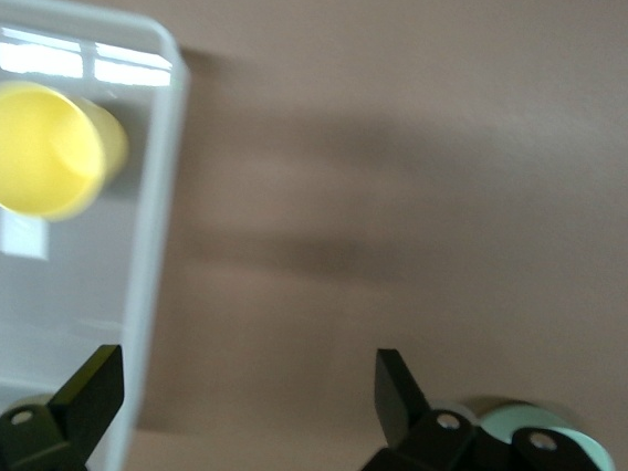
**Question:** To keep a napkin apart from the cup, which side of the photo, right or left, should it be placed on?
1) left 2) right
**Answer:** 2

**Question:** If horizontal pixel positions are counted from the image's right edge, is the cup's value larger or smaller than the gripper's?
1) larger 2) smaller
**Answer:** 1

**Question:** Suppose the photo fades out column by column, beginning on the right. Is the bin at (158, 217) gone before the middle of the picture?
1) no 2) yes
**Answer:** 1

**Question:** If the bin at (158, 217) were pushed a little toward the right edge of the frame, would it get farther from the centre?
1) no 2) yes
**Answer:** 1

